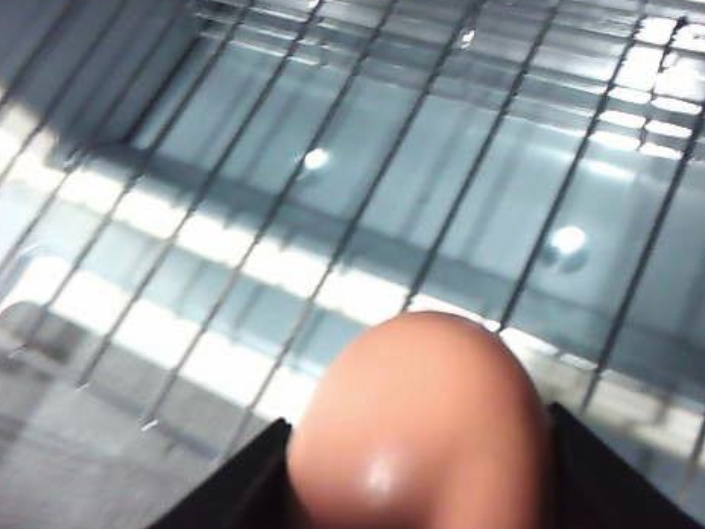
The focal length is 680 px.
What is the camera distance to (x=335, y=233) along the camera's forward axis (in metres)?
0.235

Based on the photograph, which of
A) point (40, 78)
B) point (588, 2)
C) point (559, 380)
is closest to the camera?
point (559, 380)

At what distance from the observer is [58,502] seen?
0.252 meters

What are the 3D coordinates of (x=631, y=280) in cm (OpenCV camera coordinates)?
(8.2, 0.5, 19.6)

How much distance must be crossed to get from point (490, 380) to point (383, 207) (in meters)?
0.150

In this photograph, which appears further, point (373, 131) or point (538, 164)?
point (373, 131)

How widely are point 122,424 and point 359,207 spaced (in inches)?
4.62

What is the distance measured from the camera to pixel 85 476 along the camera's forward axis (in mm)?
254

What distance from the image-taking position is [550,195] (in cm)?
22.3

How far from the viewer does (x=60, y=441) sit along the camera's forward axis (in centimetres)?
26.3

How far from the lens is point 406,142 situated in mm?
249

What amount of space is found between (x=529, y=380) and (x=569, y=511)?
0.019 m

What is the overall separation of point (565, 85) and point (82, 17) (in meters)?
0.173

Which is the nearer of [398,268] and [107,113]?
[398,268]

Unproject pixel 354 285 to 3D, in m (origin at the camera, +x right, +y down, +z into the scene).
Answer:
(0.001, 0.006, 0.211)

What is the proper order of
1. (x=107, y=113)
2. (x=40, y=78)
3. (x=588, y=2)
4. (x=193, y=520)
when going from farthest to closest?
(x=107, y=113), (x=40, y=78), (x=588, y=2), (x=193, y=520)

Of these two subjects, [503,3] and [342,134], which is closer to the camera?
[503,3]

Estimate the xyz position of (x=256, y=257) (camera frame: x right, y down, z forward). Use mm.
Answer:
(-31, -2, 226)

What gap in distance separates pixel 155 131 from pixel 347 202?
0.091m

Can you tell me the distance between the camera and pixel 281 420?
0.392 feet

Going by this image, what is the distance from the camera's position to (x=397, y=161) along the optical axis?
9.74 inches

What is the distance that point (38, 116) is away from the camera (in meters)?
0.253

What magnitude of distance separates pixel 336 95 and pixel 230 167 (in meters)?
0.050
